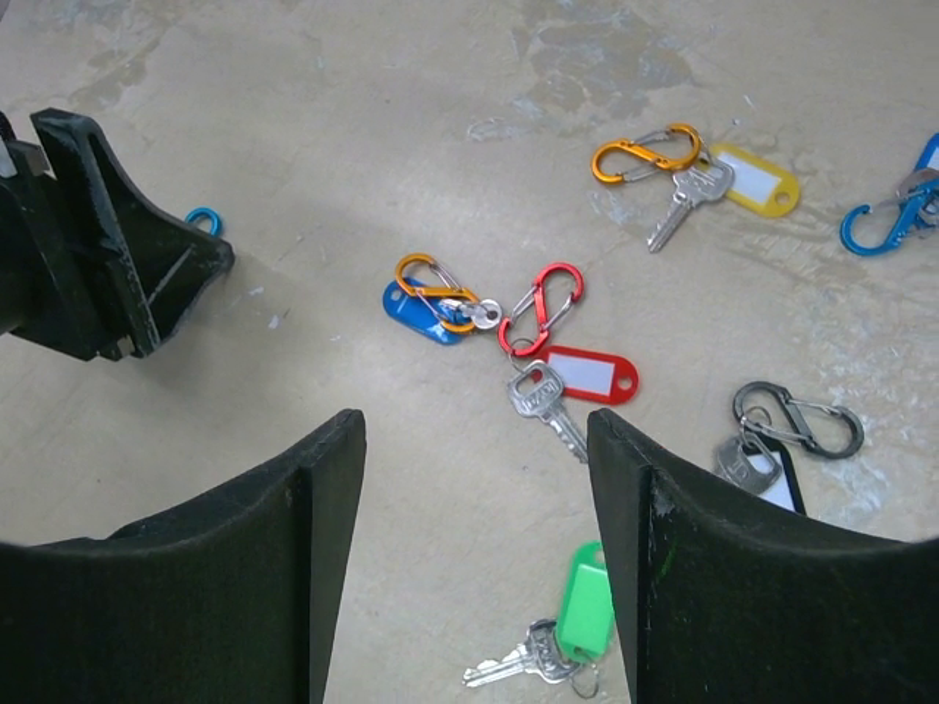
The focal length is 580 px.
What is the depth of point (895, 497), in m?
0.23
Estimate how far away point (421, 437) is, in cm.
27.5
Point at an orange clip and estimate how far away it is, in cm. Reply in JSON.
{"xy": [437, 291], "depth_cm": 28.1}
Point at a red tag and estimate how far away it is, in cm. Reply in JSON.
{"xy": [590, 374], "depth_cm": 26.1}
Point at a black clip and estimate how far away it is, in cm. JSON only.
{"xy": [800, 418], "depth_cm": 23.9}
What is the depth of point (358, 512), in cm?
27.4
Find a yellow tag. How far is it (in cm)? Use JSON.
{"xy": [762, 182], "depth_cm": 26.3}
